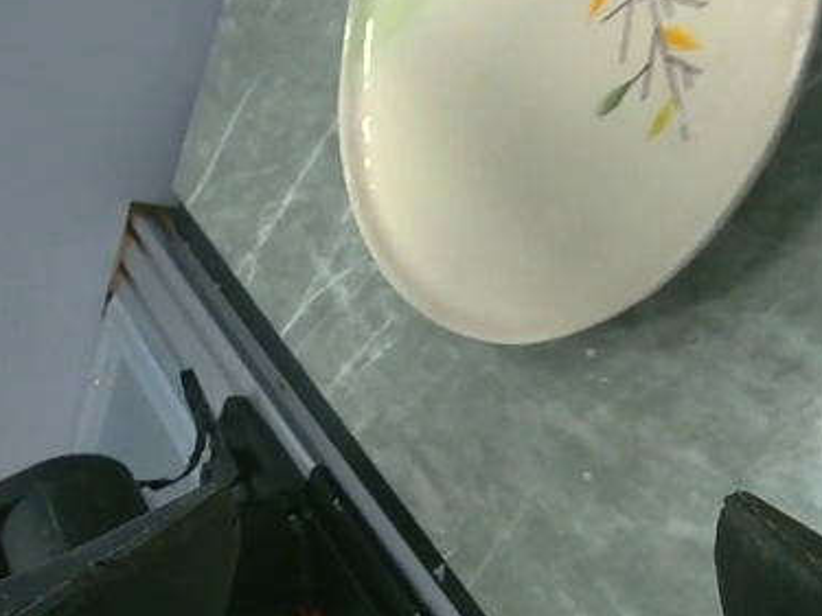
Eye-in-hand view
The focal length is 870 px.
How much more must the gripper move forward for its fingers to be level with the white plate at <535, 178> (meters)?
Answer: 0.16 m
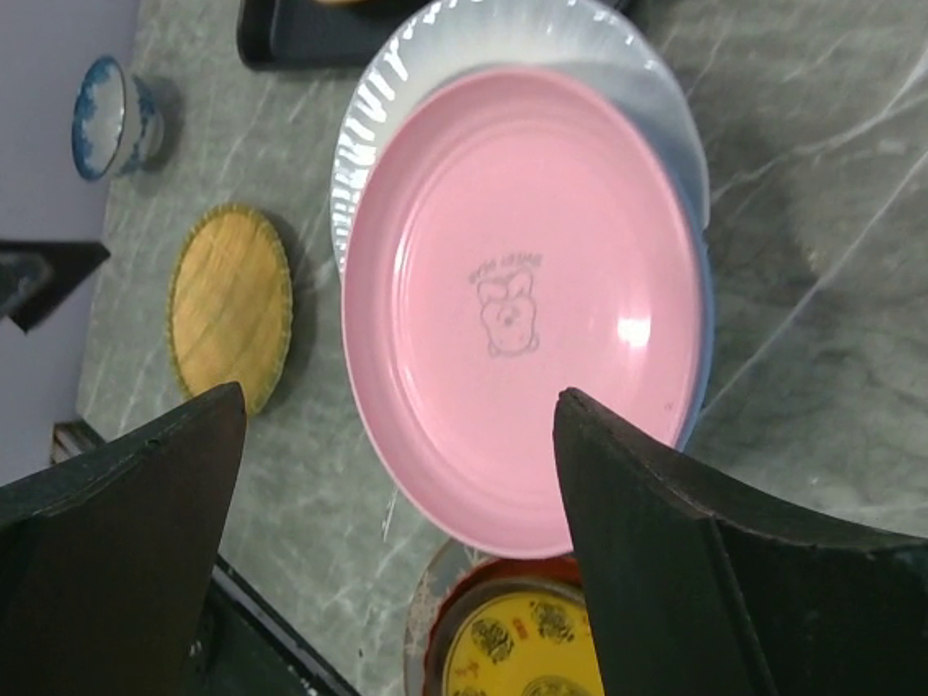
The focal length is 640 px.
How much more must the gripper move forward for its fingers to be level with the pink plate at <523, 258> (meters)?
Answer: 0.12 m
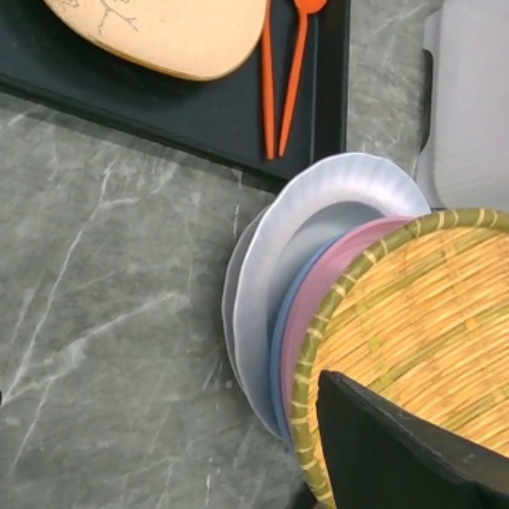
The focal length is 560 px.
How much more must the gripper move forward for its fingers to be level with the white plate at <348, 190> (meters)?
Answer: 0.22 m
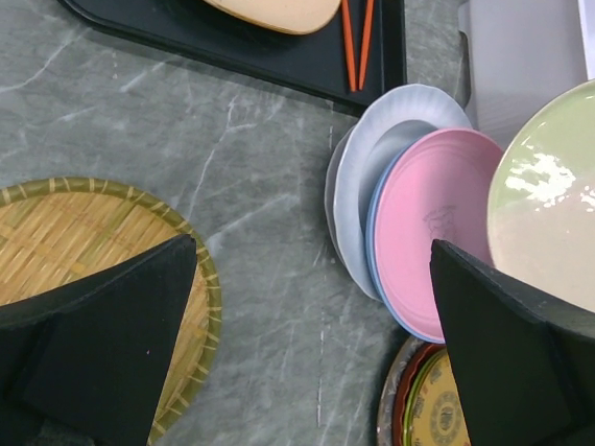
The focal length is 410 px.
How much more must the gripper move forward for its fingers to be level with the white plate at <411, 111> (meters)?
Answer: 0.22 m
